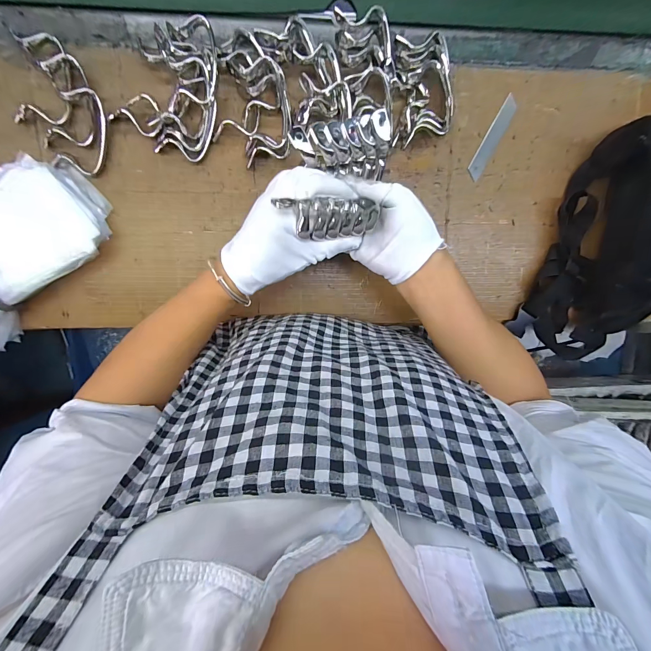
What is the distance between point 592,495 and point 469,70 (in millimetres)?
451

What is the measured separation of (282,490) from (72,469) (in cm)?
16.4

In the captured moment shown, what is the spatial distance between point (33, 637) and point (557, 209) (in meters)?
0.581

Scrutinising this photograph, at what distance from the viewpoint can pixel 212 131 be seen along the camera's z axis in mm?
359

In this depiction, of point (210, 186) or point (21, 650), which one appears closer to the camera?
point (21, 650)

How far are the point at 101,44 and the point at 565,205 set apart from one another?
576mm

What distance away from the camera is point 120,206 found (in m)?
0.372

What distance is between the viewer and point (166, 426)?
24.2 centimetres

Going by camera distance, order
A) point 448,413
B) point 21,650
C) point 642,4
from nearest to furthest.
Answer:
point 21,650 → point 448,413 → point 642,4

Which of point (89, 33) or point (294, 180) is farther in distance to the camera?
point (89, 33)

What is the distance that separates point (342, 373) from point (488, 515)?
0.127 metres

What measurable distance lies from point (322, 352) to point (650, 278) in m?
0.388

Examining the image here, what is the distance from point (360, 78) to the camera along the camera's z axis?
342 millimetres

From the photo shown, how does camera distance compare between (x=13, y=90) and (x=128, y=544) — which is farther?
(x=13, y=90)

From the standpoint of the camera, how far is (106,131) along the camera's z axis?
0.356 metres

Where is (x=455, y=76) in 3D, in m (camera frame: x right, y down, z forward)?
(0.156, -0.300, 0.376)

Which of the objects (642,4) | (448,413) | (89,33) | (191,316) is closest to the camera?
(448,413)

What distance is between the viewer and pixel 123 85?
35.2 cm

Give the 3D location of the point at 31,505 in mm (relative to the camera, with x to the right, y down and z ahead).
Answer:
(-186, 114, 198)

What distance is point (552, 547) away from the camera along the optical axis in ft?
0.509

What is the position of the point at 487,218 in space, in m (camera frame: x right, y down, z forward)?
(0.211, -0.139, 0.407)

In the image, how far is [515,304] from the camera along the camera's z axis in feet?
1.392

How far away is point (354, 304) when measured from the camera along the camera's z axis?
16.48 inches
